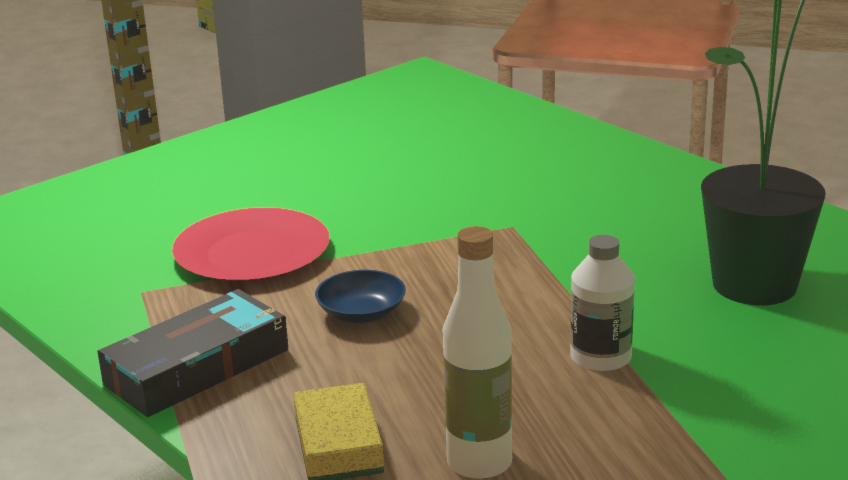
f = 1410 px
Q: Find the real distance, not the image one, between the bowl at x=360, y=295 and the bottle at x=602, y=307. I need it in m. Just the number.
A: 0.30
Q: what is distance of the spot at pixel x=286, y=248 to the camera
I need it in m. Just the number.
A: 1.66
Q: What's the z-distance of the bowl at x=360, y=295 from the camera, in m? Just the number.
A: 1.56
